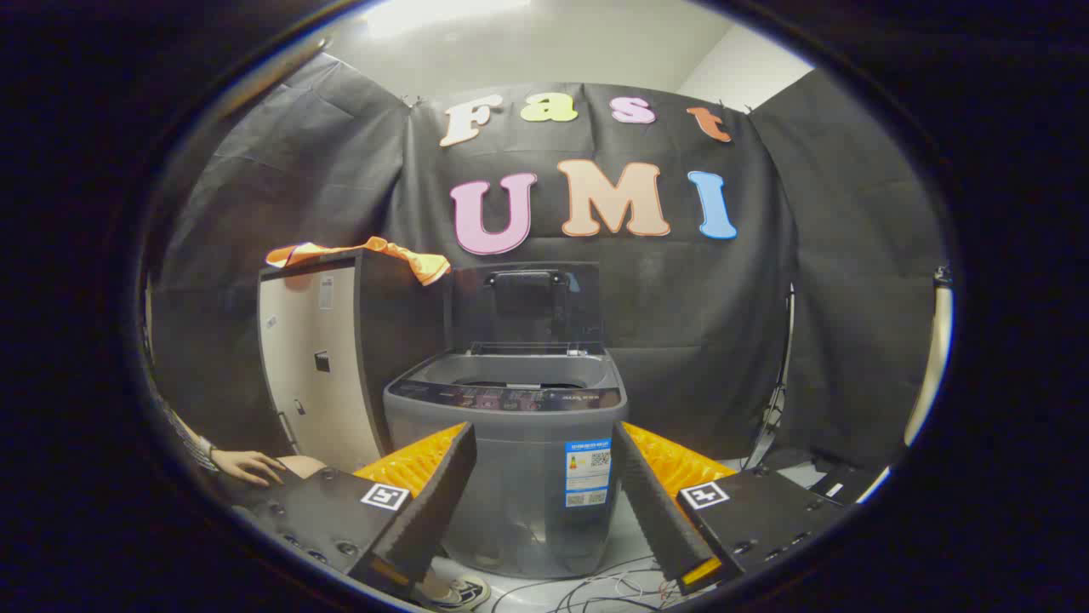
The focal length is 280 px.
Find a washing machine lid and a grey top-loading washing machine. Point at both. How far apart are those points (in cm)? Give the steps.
Washing machine lid: pixel (527, 303), depth ≈ 61.9 cm
Grey top-loading washing machine: pixel (523, 380), depth ≈ 59.7 cm
Offset across the image ≈ 19.4 cm
Depth offset = 61.9 - 59.7 = 2.2 cm
Straight-line distance = √(offset across the image² + depth offset²) = √(19.4² + 2.2²) = 19.5 cm
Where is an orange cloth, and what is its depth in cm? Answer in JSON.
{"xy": [429, 265], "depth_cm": 50.7}
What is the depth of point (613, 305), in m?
0.806
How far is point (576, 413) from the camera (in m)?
0.336
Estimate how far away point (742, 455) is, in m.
0.821
